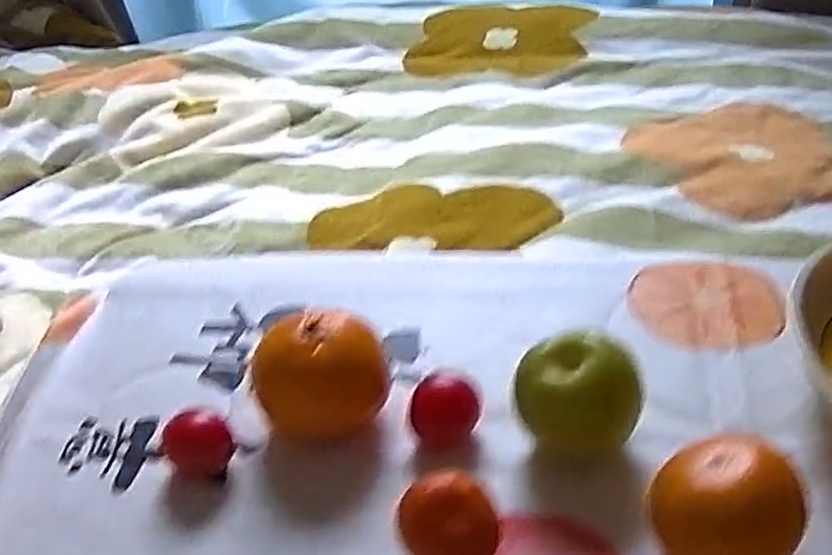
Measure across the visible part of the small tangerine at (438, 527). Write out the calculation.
Real size ≈ 3.7 cm
Edge pixels: (396, 527), (500, 527)
Size in the image = 500 − 396 = 104 px
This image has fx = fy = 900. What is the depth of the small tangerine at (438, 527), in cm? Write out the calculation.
Distance from the camera = focal length × real size / size in the image = 900 × 3.7 / 104 = 32.0 cm
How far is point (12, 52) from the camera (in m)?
1.312
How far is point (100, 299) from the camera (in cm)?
47.5
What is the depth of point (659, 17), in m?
1.251
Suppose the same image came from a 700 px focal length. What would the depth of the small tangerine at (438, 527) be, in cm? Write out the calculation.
Distance from the camera = focal length × real size / size in the image = 700 × 3.7 / 104 = 24.9 cm
